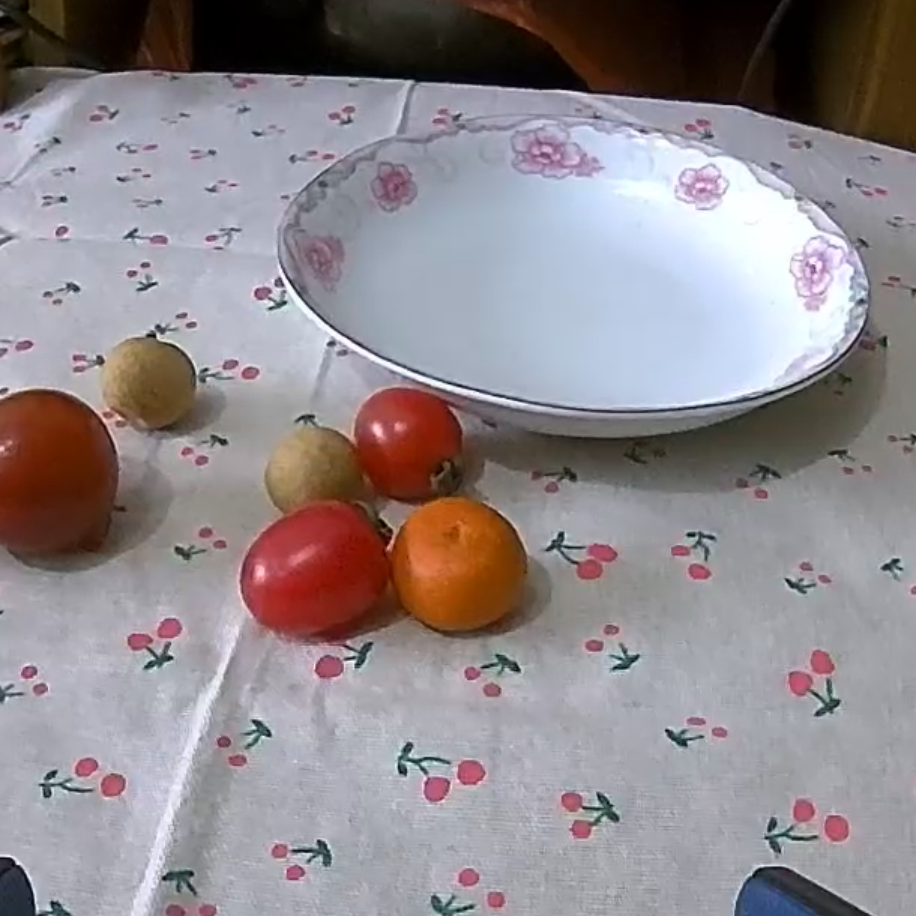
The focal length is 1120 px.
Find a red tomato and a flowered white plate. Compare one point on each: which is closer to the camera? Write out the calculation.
Red tomato: at (320, 566), depth: about 25.7 cm
Flowered white plate: at (553, 275), depth: about 36.4 cm
Depths: 25.7 < 36.4
Answer: red tomato
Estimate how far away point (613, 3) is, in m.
0.518
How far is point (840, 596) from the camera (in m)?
0.271
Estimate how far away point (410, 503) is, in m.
0.299
